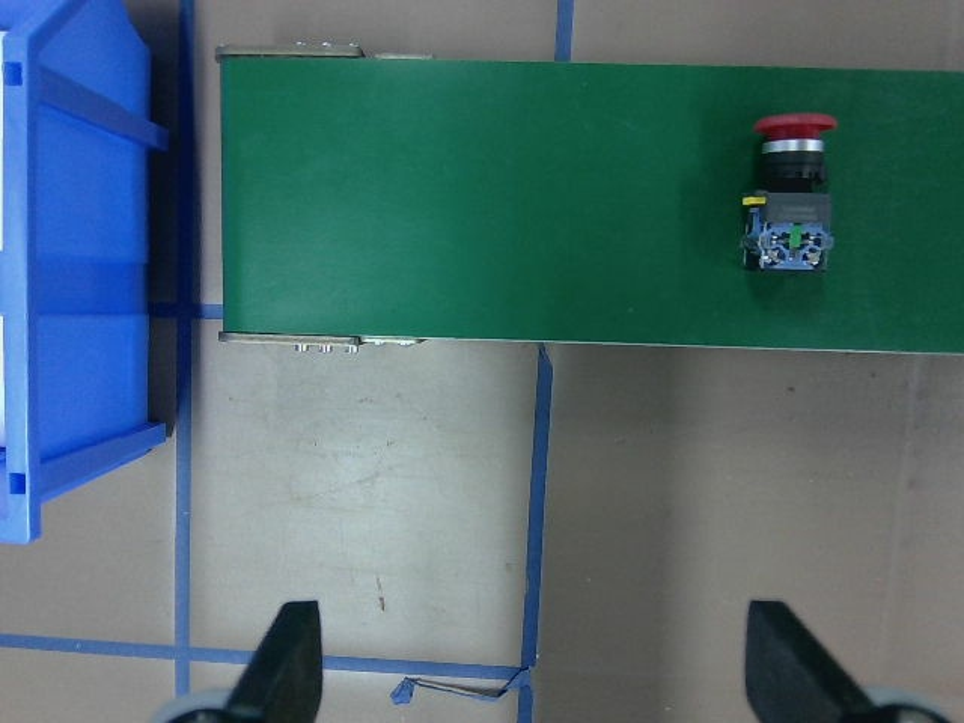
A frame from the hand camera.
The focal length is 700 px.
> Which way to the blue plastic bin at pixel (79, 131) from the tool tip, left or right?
Left
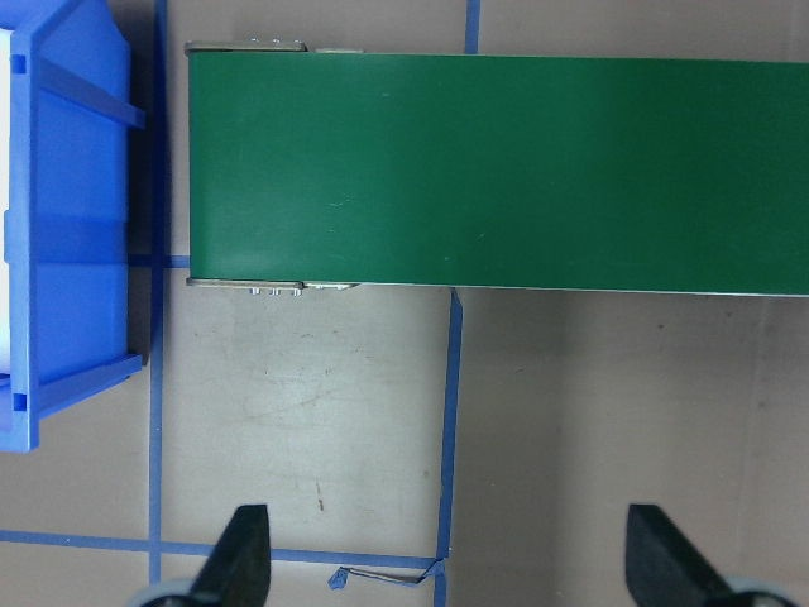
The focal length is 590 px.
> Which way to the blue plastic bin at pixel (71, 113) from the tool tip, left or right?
Left
